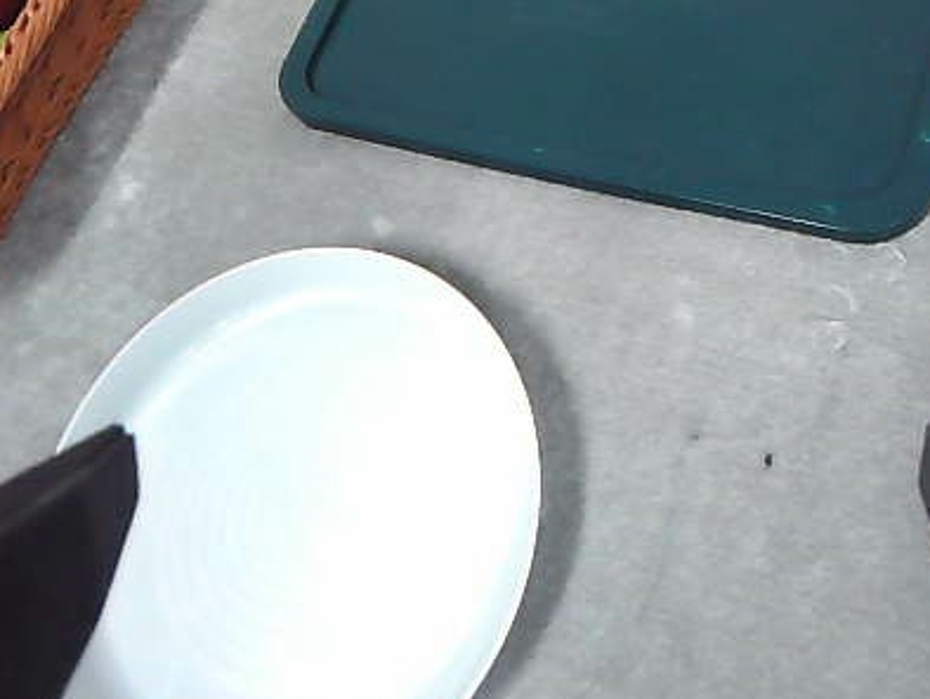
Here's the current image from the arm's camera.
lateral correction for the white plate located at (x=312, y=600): left
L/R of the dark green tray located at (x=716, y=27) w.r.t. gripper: right
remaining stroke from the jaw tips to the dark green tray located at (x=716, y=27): 29.2 centimetres
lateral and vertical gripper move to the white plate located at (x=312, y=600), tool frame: left by 7.1 centimetres; down by 17.4 centimetres
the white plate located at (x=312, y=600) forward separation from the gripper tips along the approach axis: 17.2 centimetres
